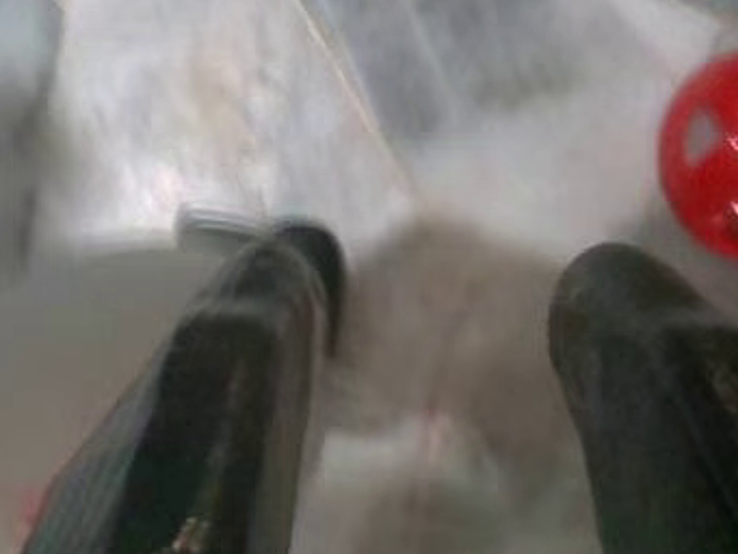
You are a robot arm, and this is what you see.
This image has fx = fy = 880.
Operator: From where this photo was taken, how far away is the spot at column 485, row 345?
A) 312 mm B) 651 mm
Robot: B
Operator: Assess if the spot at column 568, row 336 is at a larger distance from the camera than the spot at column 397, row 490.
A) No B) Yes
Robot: A
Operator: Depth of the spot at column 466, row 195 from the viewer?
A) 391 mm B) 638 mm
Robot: B
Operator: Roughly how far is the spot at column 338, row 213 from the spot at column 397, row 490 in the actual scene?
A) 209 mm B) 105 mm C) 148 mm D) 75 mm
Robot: A
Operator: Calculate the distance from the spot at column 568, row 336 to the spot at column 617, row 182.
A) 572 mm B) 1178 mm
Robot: A
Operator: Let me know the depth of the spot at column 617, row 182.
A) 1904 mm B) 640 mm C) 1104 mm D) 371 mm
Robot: B
